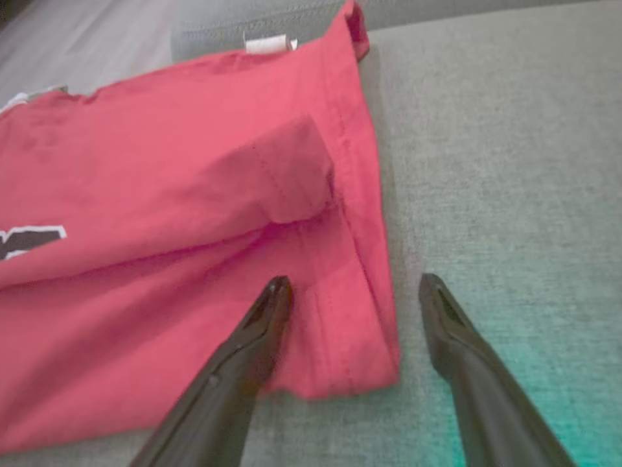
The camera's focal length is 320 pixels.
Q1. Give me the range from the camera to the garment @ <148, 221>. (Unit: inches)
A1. 4.5 inches

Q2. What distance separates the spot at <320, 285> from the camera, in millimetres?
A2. 103 millimetres

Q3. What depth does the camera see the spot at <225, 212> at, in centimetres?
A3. 10.4 centimetres

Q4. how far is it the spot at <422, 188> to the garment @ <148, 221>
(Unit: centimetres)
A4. 9.9 centimetres

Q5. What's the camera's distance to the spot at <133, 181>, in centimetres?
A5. 16.5 centimetres

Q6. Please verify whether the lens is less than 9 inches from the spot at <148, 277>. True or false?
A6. true

